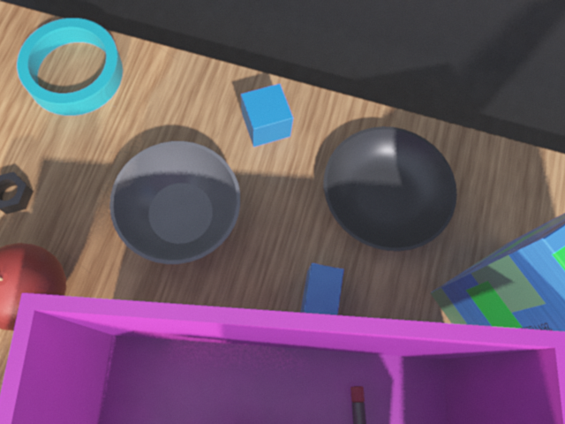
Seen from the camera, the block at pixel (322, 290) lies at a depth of 419 mm.
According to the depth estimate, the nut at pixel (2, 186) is 459 mm from the camera.
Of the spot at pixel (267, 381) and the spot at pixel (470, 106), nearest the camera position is the spot at pixel (267, 381).
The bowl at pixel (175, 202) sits 468 mm from the camera.
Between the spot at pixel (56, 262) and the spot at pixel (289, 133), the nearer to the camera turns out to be the spot at pixel (56, 262).
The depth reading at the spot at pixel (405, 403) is 427 mm.
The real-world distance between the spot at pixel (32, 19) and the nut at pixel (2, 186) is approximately 193 mm.
